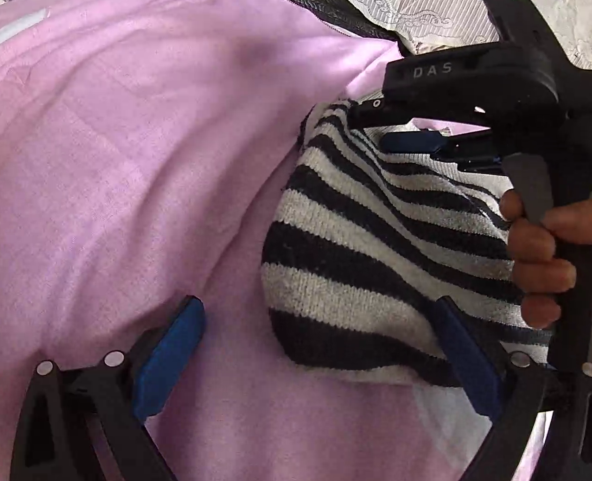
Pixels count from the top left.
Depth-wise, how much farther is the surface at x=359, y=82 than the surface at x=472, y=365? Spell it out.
Seven inches.

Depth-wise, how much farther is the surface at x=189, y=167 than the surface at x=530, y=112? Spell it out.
Two inches.

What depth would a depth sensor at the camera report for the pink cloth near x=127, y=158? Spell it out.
Five inches.

